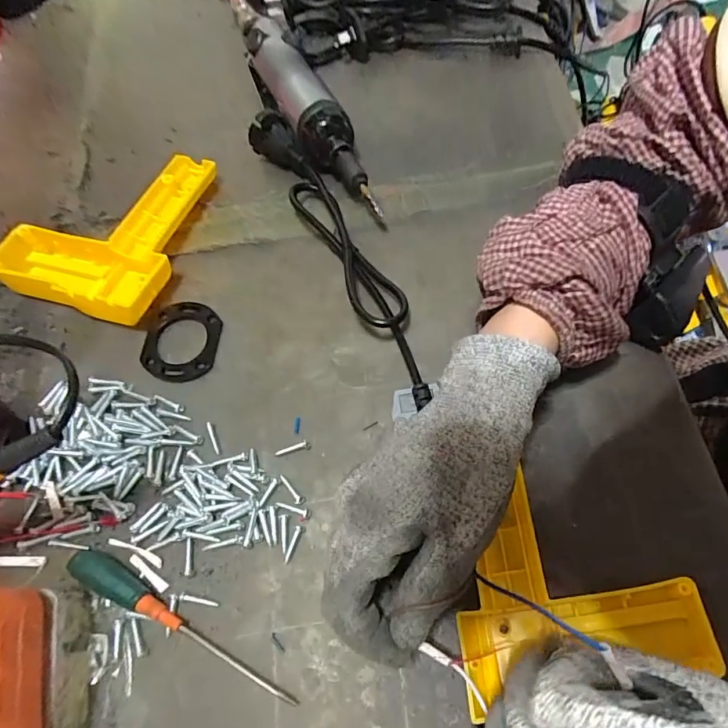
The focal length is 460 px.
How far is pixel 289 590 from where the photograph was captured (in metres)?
0.26

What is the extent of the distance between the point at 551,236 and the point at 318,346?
164 mm

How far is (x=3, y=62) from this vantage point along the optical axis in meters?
0.52

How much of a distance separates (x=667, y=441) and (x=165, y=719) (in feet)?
1.05

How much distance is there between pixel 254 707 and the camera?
22.7 cm

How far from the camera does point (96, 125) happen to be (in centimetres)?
45.6

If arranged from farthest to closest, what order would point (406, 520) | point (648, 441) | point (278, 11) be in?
point (278, 11), point (648, 441), point (406, 520)

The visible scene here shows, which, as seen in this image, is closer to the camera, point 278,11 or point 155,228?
point 155,228

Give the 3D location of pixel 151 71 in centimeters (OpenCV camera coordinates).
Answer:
(-18.5, -25.6, 48.4)

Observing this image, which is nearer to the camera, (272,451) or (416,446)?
(416,446)

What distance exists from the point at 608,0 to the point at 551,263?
173.6cm

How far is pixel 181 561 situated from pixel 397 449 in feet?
0.51

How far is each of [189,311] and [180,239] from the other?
70 mm

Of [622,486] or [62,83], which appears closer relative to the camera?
[622,486]

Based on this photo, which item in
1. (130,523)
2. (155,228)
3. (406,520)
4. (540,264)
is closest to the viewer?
(406,520)

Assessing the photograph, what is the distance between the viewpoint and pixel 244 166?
1.369 ft

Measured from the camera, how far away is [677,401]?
26.1cm

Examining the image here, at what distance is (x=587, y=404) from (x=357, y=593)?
18.4cm

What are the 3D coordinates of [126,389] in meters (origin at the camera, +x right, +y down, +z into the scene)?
(-0.154, 0.021, 0.328)

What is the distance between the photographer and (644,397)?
0.876ft

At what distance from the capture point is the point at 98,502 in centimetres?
29.3

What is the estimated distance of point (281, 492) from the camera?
0.28m

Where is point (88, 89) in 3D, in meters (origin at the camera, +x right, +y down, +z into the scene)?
(-0.237, -0.235, 0.480)
